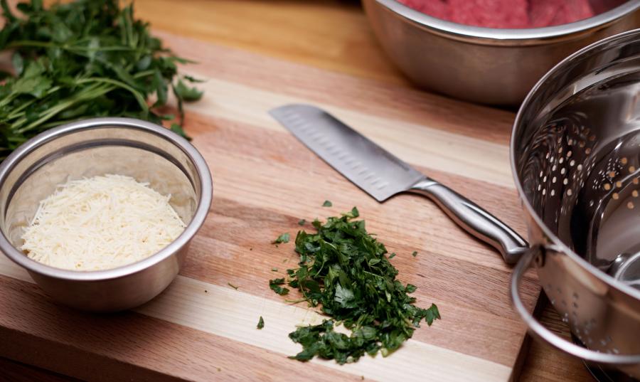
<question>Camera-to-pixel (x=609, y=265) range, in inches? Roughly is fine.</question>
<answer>Roughly 33 inches.</answer>
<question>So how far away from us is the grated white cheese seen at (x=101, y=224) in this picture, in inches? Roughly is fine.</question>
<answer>It's 31 inches away.</answer>
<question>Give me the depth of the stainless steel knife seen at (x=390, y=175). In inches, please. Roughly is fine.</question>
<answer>35 inches, roughly.</answer>
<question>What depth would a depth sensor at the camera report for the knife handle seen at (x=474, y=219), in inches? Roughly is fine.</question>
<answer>The depth is 33 inches.</answer>
